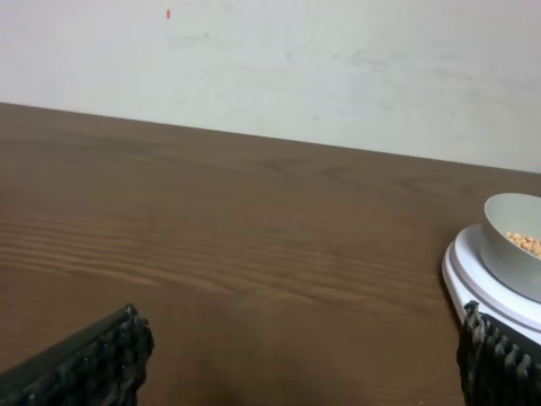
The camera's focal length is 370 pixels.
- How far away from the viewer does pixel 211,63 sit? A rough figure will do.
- approximately 57 cm
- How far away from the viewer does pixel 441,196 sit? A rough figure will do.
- approximately 48 cm
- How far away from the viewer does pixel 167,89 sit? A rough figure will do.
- approximately 60 cm
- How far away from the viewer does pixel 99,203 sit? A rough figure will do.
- approximately 42 cm
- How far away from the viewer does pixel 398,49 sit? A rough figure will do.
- approximately 52 cm
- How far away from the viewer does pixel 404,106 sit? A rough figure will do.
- approximately 56 cm
